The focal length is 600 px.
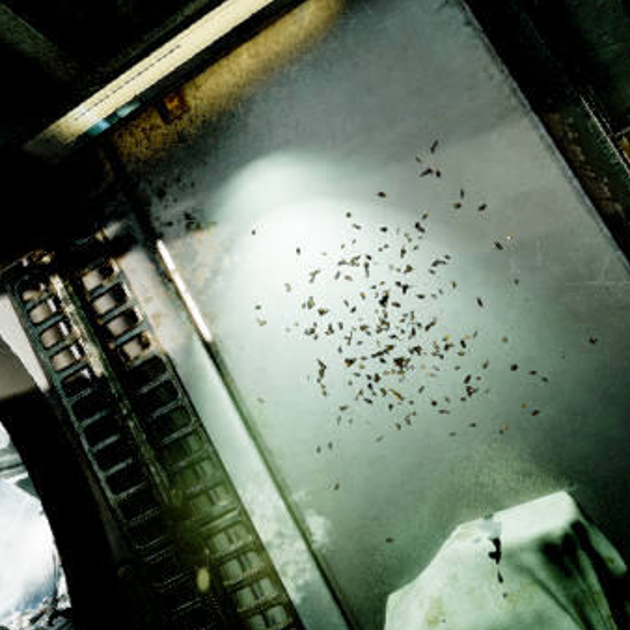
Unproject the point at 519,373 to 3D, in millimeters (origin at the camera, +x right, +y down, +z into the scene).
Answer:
(782, 233, 2342)

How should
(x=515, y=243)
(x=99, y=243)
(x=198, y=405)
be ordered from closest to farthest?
(x=515, y=243) < (x=198, y=405) < (x=99, y=243)

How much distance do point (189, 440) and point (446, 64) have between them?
189 cm

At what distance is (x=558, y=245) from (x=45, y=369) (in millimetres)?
2263

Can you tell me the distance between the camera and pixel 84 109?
248 cm

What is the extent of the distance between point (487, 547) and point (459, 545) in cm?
9

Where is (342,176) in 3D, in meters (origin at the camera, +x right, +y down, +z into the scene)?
(0.11, -0.57, 2.51)

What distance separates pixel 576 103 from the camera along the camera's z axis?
2366 millimetres

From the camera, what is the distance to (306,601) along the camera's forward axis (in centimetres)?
240

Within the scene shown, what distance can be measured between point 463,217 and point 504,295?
0.35 meters

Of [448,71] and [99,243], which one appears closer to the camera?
[448,71]

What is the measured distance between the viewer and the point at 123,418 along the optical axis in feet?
8.61

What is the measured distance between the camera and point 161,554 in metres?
2.56

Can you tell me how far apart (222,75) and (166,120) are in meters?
0.31

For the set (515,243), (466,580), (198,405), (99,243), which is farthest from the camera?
(99,243)

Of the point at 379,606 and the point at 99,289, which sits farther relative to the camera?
the point at 99,289

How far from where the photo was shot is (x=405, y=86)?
2.49 meters

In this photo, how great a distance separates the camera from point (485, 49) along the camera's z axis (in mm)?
2439

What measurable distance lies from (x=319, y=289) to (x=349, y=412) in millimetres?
524

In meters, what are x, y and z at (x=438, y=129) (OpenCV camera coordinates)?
(0.49, -0.73, 2.45)

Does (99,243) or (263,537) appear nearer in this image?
(263,537)

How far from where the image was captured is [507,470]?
233cm

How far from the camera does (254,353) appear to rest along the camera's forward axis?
99.7 inches
